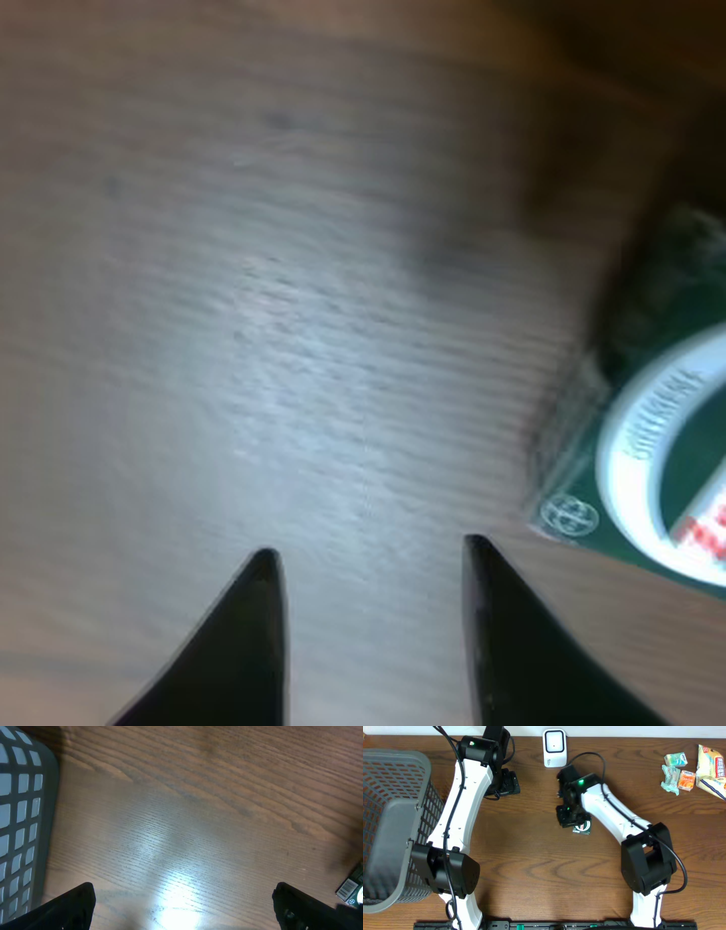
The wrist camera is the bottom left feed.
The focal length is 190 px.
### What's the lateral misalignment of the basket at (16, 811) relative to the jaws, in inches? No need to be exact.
7 to the left

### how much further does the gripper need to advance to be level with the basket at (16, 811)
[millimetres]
123

